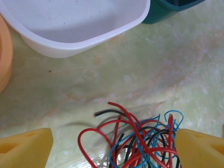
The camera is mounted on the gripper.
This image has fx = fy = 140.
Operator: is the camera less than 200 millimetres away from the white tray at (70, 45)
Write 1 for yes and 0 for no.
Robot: 1
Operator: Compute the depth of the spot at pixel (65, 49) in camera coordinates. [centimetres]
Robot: It's roughly 11.5 centimetres from the lens.
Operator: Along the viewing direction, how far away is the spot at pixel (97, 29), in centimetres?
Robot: Approximately 20.1 centimetres.
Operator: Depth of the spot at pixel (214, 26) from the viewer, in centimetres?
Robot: Close to 35.9 centimetres.
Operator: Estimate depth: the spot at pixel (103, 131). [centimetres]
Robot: About 18.5 centimetres from the camera.
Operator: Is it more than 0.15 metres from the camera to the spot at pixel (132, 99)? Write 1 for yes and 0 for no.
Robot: 1
